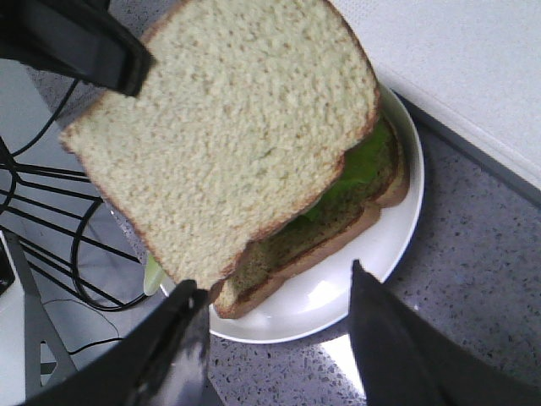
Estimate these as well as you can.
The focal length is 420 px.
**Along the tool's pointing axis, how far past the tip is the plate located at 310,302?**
98 millimetres.

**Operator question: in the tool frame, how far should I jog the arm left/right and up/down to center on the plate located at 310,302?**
20 millimetres right, 67 millimetres down.

